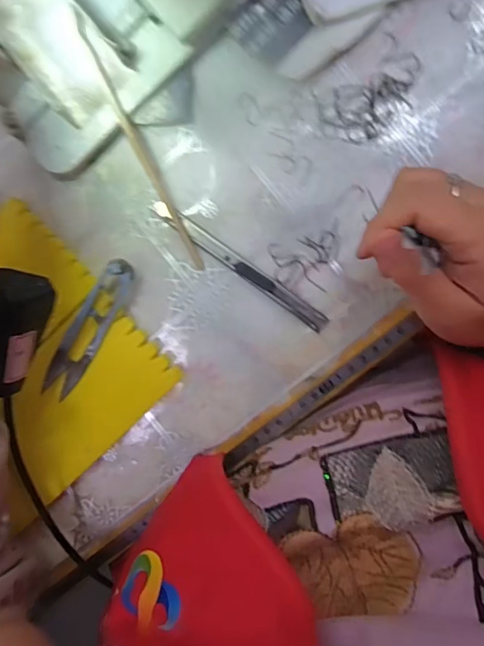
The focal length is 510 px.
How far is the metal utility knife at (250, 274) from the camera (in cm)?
32.9
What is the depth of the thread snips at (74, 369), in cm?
33.0
